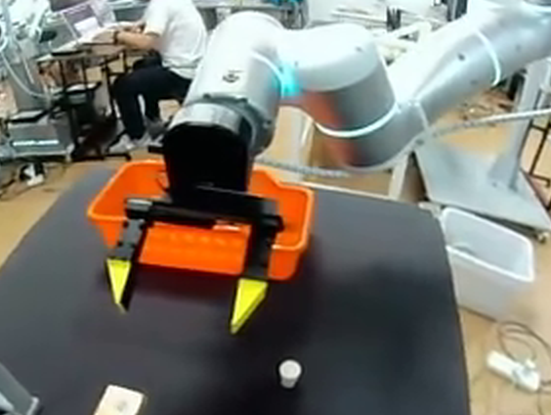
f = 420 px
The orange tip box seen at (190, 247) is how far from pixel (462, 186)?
It's about 80.5 inches.
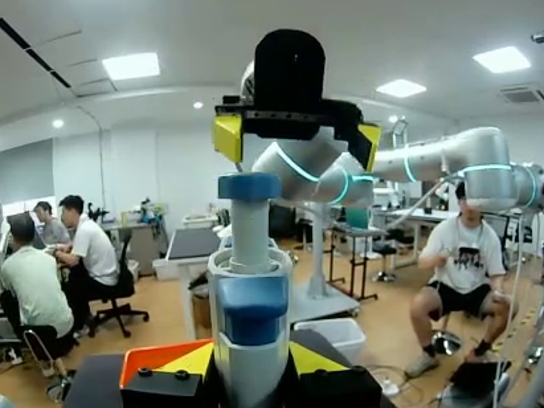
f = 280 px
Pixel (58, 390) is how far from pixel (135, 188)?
It's about 156.8 inches.
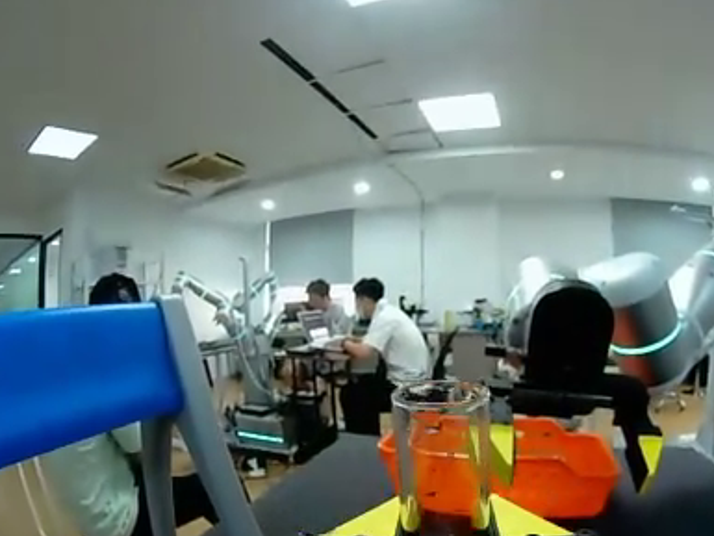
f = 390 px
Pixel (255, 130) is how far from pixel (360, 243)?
It's about 112.1 inches.
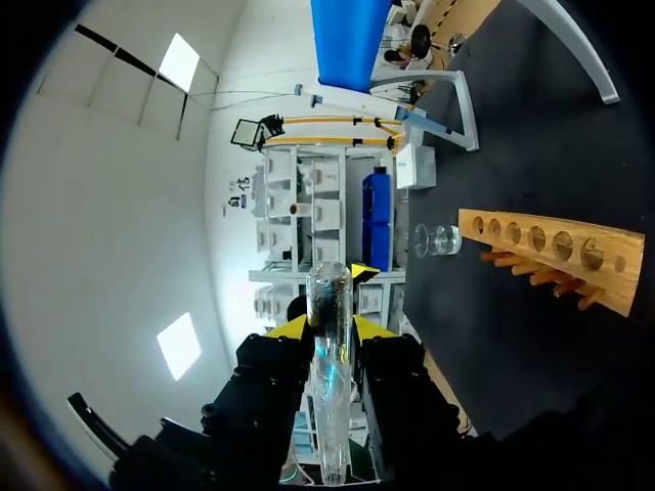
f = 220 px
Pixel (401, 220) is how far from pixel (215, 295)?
It's about 97.2 inches.
